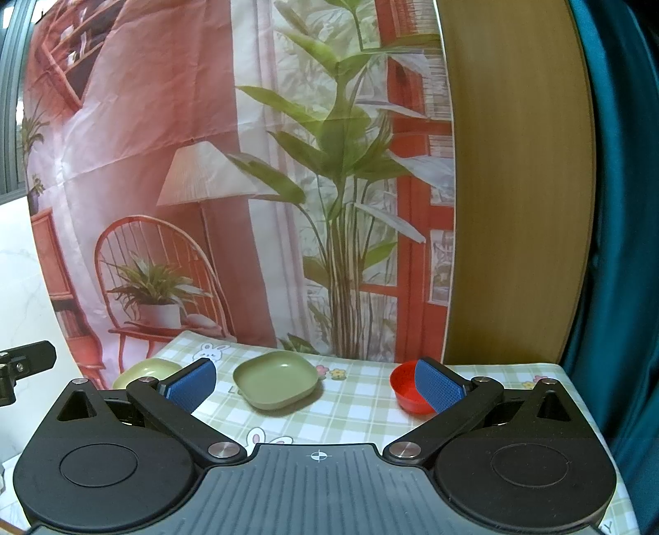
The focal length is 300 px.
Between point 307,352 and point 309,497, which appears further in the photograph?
point 307,352

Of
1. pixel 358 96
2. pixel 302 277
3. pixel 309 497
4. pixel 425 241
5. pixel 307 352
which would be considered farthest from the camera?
pixel 307 352

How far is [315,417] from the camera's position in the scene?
19.22 inches

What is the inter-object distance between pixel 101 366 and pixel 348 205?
0.98 meters

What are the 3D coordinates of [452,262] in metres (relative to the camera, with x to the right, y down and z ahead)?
(0.259, -0.044, 0.543)

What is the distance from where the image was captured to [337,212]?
56.4cm

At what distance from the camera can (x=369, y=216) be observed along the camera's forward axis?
0.55 m

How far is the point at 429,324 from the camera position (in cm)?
60.4

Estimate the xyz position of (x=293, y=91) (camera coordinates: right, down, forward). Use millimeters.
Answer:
(-39, -355, 481)

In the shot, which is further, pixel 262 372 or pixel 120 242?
pixel 120 242

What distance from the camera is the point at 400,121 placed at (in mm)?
469

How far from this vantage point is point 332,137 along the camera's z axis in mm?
506

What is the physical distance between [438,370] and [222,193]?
22.63 inches

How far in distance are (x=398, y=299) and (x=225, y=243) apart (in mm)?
382

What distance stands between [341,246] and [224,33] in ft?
1.68

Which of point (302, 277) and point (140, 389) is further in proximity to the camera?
point (302, 277)

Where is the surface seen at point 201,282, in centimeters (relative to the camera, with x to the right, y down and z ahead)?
(-27.3, -0.9, 70.4)

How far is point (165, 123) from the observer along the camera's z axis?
1.745 feet

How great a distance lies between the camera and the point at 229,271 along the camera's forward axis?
67.5 cm

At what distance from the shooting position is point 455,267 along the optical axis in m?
0.57

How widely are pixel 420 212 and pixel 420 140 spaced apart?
0.431ft

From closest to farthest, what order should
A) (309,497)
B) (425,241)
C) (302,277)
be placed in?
(309,497), (425,241), (302,277)

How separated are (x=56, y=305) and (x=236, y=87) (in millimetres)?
938
